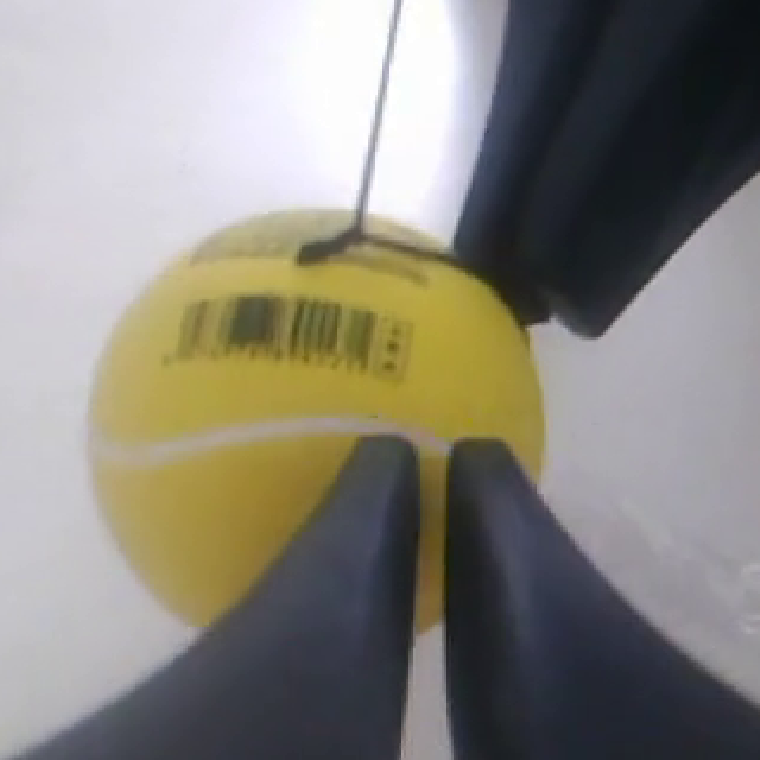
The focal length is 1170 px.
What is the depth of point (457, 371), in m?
0.12
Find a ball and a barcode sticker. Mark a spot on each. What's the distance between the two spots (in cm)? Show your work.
Ball: at (255, 362), depth: about 11.7 cm
Barcode sticker: at (293, 328), depth: about 11.8 cm
Offset in the image plane: about 0.5 cm
Depth offset = 11.8 - 11.7 = 0.1 cm
Distance = sqrt(offset in the image plane^2 + depth offset^2) = sqrt(0.5^2 + 0.1^2) = 0.5 cm
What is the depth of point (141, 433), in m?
0.12
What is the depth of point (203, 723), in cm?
6.5
